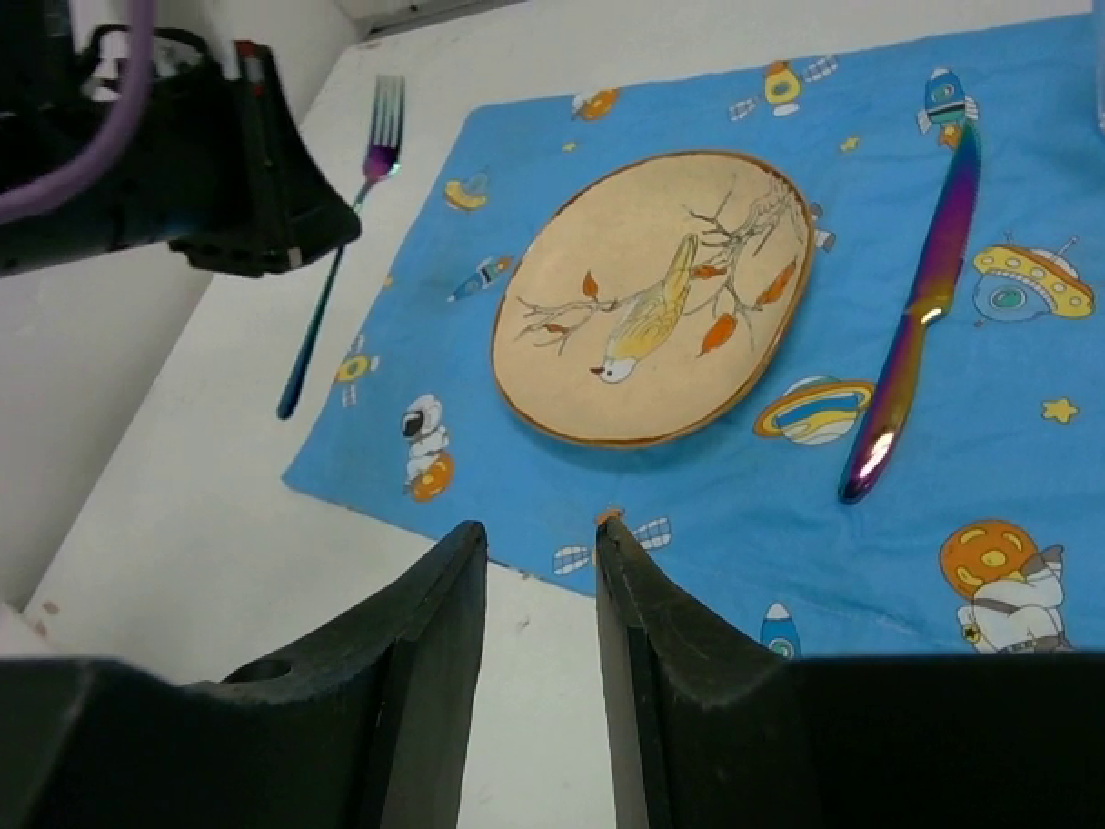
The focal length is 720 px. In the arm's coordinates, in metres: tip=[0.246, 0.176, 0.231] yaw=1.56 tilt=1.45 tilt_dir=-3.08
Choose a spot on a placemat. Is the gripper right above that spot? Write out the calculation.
Placemat: pixel (995, 537)
Going straight down, the gripper lands at: (800, 710)
Error right in the image ≈ 0.089 m
Error up in the image ≈ 0.057 m
Image right, in the arm's axes = (cos(yaw), sin(yaw)) = (cos(1.56), sin(1.56)) = (0.011, 1.000)
Image up, in the arm's axes = (-sin(yaw), cos(yaw)) = (-1.000, 0.011)
Move = error right × image right + error up × image up = 0.089 × (0.011, 1.000) + 0.057 × (-1.000, 0.011) = (-0.056, 0.090) m
Target = tip + move = (0.246, 0.176) + (-0.056, 0.090) = (0.190, 0.266) m
Distance to move = √((-0.056)² + 0.090²) = 0.106 m
Lined up (within 0.02 m)? 0.106 ≥ 0.02, so no
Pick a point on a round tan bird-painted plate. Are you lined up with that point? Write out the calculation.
Round tan bird-painted plate: pixel (647, 308)
Going straight down, the gripper lands at: (800, 710)
Error right in the image ≈ -0.043 m
Error up in the image ≈ 0.228 m
Image right, in the arm's axes = (cos(yaw), sin(yaw)) = (cos(1.56), sin(1.56)) = (0.011, 1.000)
Image up, in the arm's axes = (-sin(yaw), cos(yaw)) = (-1.000, 0.011)
Move = error right × image right + error up × image up = -0.043 × (0.011, 1.000) + 0.228 × (-1.000, 0.011) = (-0.228, -0.040) m
Target = tip + move = (0.246, 0.176) + (-0.228, -0.040) = (0.018, 0.136) m
Distance to move = √((-0.228)² + (-0.040)²) = 0.231 m
Lined up (within 0.02 m)? 0.231 ≥ 0.02, so no
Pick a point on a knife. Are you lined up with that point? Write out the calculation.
Knife: pixel (944, 255)
Going straight down, the gripper lands at: (800, 710)
Error right in the image ≈ 0.109 m
Error up in the image ≈ 0.198 m
Image right, in the arm's axes = (cos(yaw), sin(yaw)) = (cos(1.56), sin(1.56)) = (0.011, 1.000)
Image up, in the arm's axes = (-sin(yaw), cos(yaw)) = (-1.000, 0.011)
Move = error right × image right + error up × image up = 0.109 × (0.011, 1.000) + 0.198 × (-1.000, 0.011) = (-0.197, 0.111) m
Target = tip + move = (0.246, 0.176) + (-0.197, 0.111) = (0.049, 0.287) m
Distance to move = √((-0.197)² + 0.111²) = 0.226 m
Lined up (within 0.02 m)? 0.226 ≥ 0.02, so no
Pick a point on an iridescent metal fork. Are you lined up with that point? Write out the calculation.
Iridescent metal fork: pixel (382, 162)
Going straight down, the gripper lands at: (800, 710)
Error right in the image ≈ -0.156 m
Error up in the image ≈ 0.303 m
Image right, in the arm's axes = (cos(yaw), sin(yaw)) = (cos(1.56), sin(1.56)) = (0.011, 1.000)
Image up, in the arm's axes = (-sin(yaw), cos(yaw)) = (-1.000, 0.011)
Move = error right × image right + error up × image up = -0.156 × (0.011, 1.000) + 0.303 × (-1.000, 0.011) = (-0.305, -0.153) m
Target = tip + move = (0.246, 0.176) + (-0.305, -0.153) = (-0.059, 0.023) m
Distance to move = √((-0.305)² + (-0.153)²) = 0.341 m
Lined up (within 0.02 m)? 0.341 ≥ 0.02, so no
